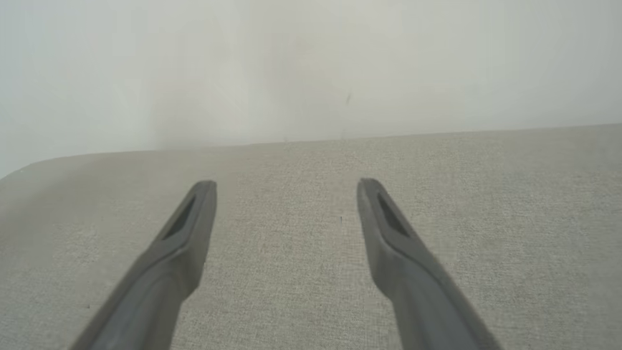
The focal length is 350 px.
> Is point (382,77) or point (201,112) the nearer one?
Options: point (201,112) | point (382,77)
point (382,77)
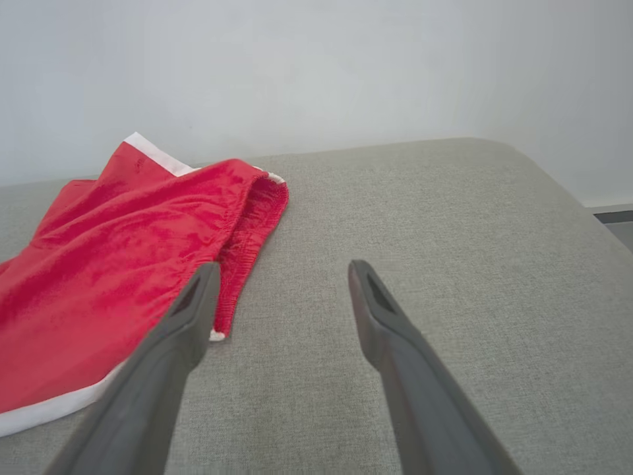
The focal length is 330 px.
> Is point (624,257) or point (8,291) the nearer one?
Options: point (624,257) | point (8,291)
point (8,291)
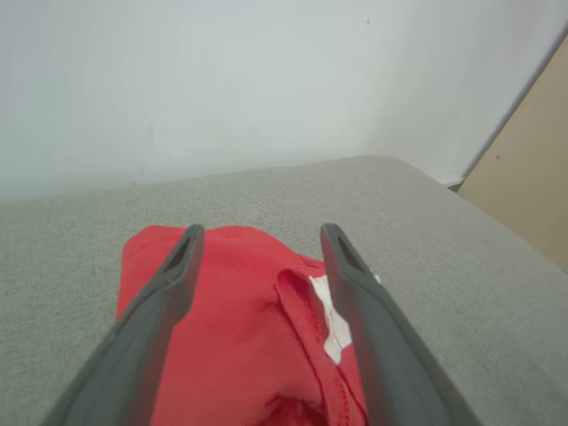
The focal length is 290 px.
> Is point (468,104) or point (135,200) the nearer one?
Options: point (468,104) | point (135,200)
point (135,200)
